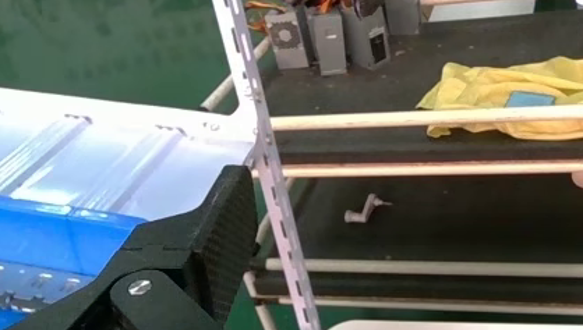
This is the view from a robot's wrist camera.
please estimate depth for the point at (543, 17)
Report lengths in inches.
Estimated at 63.3 in.

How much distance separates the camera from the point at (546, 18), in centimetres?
Roughly 159.0 cm from the viewpoint.

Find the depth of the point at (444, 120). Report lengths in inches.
Approximately 44.6 in.

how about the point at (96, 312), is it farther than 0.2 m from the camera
No.

